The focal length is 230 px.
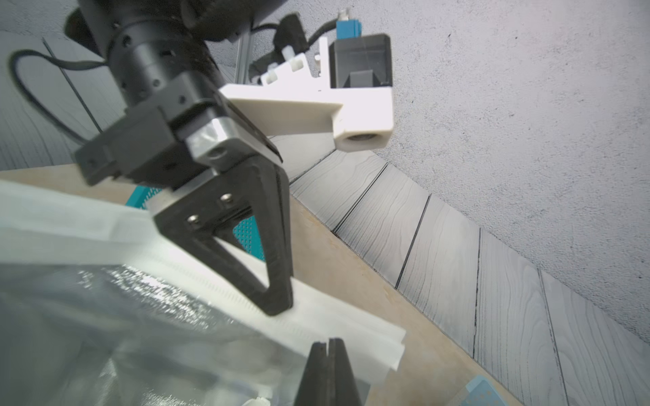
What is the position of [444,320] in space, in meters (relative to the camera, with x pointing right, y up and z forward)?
(0.294, -0.231, 0.545)

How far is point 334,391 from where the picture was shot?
0.219ft

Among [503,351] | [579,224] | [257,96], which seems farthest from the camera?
[503,351]

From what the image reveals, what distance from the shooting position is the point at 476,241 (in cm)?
49.6

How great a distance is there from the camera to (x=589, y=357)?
1.357ft

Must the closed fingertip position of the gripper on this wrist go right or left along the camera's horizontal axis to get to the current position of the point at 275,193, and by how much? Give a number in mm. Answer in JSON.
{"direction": "left", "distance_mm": 25}

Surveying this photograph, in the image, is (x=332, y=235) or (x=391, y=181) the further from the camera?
(x=332, y=235)

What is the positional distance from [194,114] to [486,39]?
0.514 m

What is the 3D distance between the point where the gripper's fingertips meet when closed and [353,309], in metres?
0.042

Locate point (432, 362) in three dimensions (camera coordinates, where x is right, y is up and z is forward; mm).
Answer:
(234, -287, 482)

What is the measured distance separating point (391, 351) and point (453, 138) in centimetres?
46.9

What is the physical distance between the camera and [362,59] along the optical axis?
11.2cm

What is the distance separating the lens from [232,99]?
0.108 meters

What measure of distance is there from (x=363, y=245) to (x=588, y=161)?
43.7 cm

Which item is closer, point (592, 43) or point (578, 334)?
point (592, 43)

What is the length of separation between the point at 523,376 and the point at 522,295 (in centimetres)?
16.3

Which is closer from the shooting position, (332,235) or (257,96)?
(257,96)

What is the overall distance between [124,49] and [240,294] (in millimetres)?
132

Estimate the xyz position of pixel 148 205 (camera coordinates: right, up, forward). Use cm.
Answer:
(-8.8, 0.5, 11.5)

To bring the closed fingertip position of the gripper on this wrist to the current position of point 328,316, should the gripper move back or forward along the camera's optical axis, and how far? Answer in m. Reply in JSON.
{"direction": "forward", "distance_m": 0.035}

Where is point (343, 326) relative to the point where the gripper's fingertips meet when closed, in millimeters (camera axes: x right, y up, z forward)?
(12, -8, 35)

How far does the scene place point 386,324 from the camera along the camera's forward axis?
134mm

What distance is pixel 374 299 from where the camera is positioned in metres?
0.544

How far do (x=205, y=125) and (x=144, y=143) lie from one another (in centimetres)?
2.4

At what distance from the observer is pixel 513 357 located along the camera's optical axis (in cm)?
48.1

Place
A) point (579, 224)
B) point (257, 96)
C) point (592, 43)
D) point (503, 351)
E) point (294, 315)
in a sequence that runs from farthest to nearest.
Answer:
point (503, 351) > point (579, 224) > point (592, 43) > point (294, 315) > point (257, 96)

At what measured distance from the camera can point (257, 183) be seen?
111 millimetres
